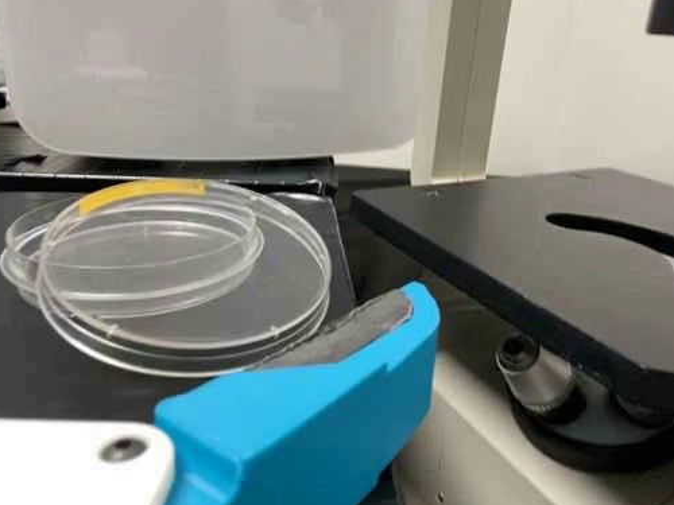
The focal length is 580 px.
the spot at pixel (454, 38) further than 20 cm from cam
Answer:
Yes
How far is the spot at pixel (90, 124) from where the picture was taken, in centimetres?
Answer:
Approx. 37.0 cm
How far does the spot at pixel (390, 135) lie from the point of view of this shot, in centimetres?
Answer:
Approx. 42.3 cm
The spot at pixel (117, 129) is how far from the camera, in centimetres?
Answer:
Approx. 37.6 cm
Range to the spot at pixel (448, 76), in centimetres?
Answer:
Approx. 30.9 cm
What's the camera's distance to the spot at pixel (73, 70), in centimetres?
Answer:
Approx. 35.3 cm
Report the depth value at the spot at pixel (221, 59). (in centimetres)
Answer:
Approx. 37.0 cm
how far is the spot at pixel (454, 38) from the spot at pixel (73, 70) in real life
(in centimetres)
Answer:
Approx. 22.4 cm
